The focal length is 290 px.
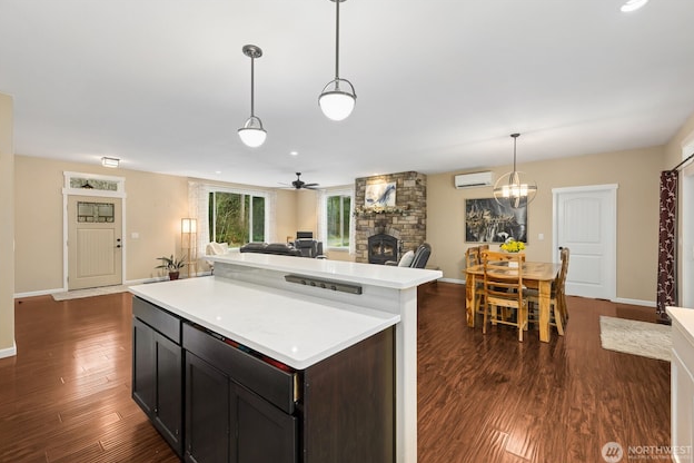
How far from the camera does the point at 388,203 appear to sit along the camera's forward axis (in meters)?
7.07

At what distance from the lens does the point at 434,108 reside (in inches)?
126

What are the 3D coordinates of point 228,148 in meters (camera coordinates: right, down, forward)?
(-1.97, -1.38, 4.89)

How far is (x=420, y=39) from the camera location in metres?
2.03

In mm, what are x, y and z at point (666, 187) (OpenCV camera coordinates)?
(4293, -592, 3926)

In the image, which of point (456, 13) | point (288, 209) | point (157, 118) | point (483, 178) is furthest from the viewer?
point (288, 209)

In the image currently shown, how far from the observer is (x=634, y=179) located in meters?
4.85

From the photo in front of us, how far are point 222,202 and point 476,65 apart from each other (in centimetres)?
759

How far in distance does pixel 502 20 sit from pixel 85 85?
3.48m

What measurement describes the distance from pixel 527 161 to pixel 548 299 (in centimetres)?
356

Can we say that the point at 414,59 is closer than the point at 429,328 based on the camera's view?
Yes

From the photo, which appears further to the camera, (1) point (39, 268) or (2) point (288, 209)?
(2) point (288, 209)

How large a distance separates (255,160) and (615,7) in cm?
532

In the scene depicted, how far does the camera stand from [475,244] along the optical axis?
6.46m

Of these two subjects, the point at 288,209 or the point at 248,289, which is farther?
the point at 288,209

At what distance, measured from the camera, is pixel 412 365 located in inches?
57.7

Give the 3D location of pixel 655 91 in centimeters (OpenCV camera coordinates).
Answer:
(292, -132, 277)

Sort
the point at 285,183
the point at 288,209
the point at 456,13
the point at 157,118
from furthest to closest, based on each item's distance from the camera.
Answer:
the point at 288,209, the point at 285,183, the point at 157,118, the point at 456,13

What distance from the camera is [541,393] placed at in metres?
2.32

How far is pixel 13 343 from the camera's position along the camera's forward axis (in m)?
3.00

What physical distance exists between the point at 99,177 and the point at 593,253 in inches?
383

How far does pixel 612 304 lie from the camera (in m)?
4.88

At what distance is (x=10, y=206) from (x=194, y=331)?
3.09m
